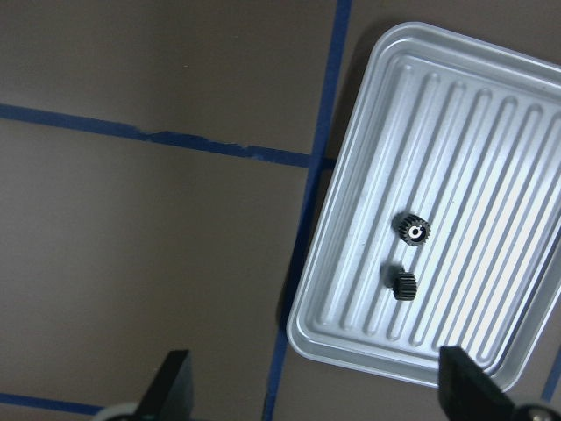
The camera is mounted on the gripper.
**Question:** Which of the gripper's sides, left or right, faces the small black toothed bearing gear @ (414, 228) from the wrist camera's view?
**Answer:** right

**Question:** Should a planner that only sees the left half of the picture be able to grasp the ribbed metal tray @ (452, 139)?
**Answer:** no

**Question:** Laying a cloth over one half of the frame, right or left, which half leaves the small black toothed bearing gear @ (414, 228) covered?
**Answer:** right

